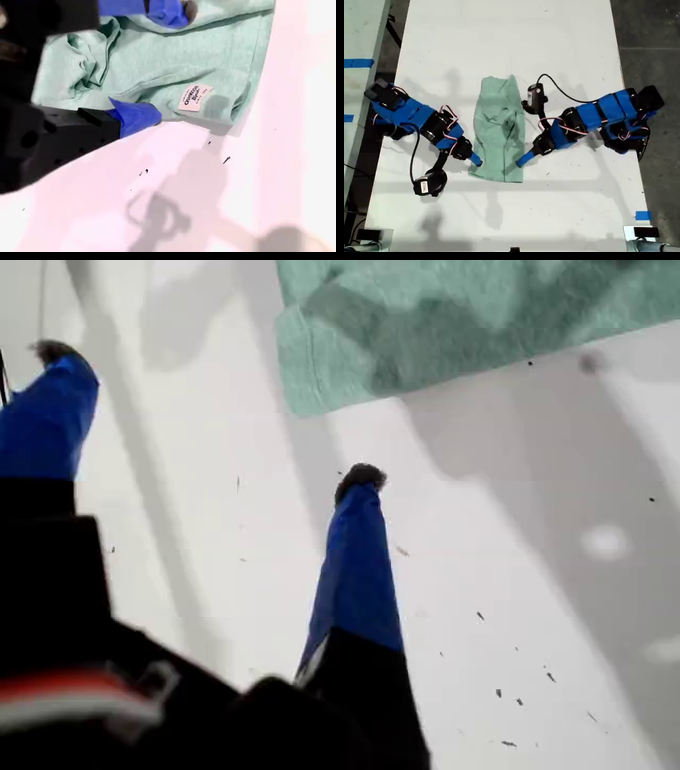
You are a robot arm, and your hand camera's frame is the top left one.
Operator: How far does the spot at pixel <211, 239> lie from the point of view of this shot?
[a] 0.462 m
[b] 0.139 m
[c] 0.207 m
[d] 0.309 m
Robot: b
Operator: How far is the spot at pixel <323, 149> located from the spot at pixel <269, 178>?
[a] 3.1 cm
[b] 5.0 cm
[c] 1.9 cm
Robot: a
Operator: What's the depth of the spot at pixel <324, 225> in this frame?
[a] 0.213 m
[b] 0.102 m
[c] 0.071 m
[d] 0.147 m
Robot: b
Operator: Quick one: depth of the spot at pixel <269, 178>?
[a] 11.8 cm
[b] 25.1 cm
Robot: a
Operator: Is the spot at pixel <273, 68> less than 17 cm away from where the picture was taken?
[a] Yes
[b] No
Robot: a
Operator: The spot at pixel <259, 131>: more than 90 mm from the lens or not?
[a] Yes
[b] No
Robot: a
